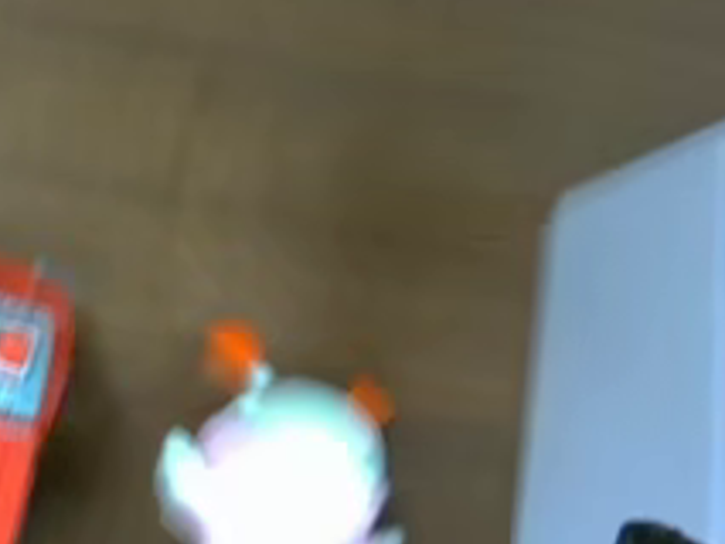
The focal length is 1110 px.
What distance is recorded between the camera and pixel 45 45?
1.166ft

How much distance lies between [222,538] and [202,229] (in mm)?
104

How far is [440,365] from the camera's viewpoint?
15.17 inches

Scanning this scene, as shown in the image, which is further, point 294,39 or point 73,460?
point 294,39

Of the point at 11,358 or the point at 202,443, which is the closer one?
the point at 11,358

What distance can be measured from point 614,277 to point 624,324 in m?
0.02

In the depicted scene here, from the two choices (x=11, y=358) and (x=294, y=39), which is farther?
(x=294, y=39)

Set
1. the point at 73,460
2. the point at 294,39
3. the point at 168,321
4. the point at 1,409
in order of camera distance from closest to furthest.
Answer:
the point at 1,409
the point at 73,460
the point at 168,321
the point at 294,39

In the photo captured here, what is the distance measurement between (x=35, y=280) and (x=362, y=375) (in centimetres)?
11.1

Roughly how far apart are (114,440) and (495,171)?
0.17 m

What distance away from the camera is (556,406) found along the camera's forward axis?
0.38 meters

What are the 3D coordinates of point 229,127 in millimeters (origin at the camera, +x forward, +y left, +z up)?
(376, 45, 49)

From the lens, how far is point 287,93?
15.25 inches

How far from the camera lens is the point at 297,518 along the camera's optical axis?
306 millimetres

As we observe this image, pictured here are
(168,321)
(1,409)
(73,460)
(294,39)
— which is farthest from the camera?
(294,39)

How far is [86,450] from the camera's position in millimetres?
330

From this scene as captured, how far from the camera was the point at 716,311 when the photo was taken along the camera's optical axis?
0.32 m

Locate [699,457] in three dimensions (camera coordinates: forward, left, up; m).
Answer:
(0.311, -0.081, -0.046)

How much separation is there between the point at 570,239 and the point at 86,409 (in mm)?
173

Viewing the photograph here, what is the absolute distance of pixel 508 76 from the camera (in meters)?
0.43

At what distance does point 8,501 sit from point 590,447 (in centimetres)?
17.9

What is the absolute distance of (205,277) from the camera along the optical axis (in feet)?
1.18

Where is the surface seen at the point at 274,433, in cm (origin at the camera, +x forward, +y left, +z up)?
(31.2, 2.6, -4.4)
